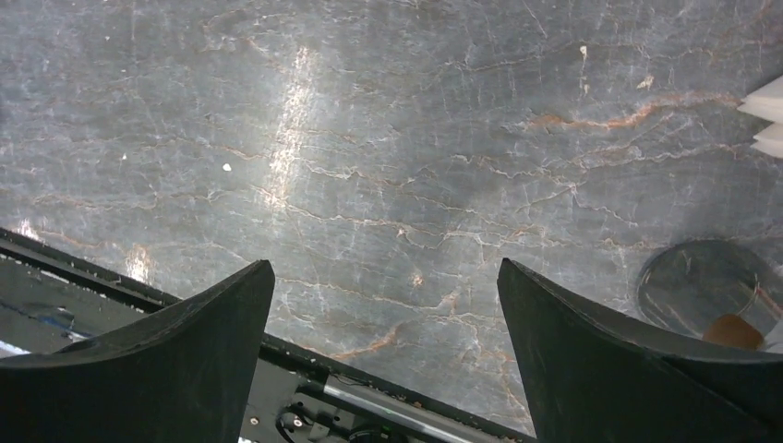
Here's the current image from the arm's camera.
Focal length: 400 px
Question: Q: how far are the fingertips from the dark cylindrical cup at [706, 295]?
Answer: About 30 centimeters.

